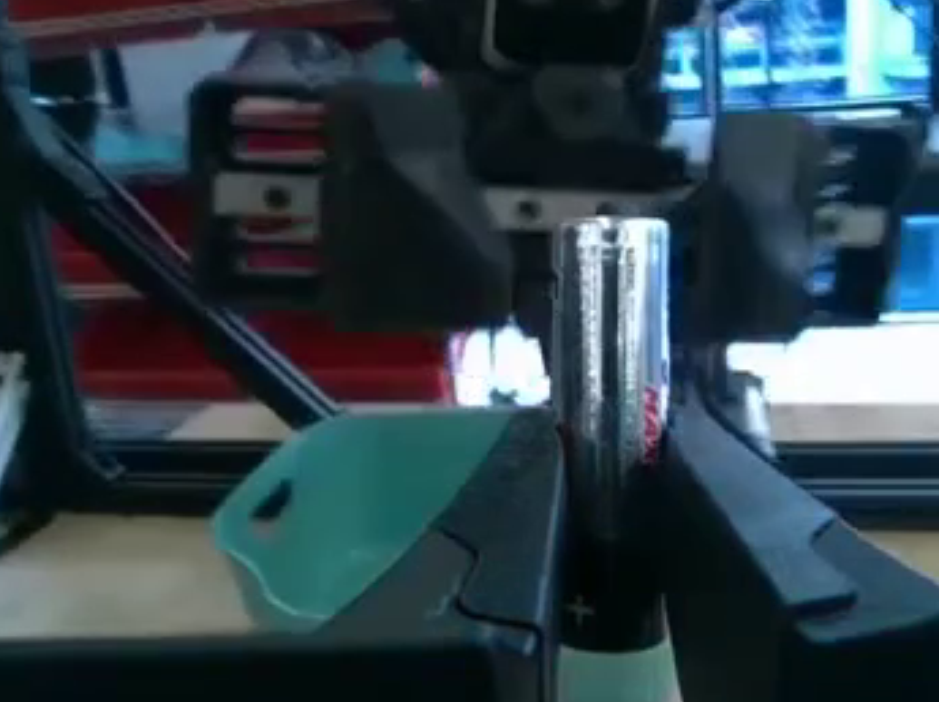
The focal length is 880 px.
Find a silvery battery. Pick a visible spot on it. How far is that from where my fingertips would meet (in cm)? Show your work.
Where the fingertips would meet: at (610, 448), depth ≈ 10.9 cm
Silvery battery: at (608, 338), depth ≈ 9.8 cm
Forward = object depth − fingertip depth = 9.8 − 10.9 = -1.1 cm
Right of the fingertips ≈ -0.1 cm
Down from the fingertips ≈ -1.4 cm
Distance = √(forward² + right² + down²) = √((-1.1)² + (-0.1)² + (-1.4)²) = 1.8 cm
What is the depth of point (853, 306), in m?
0.24
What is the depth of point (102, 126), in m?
2.43
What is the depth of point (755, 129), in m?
0.20
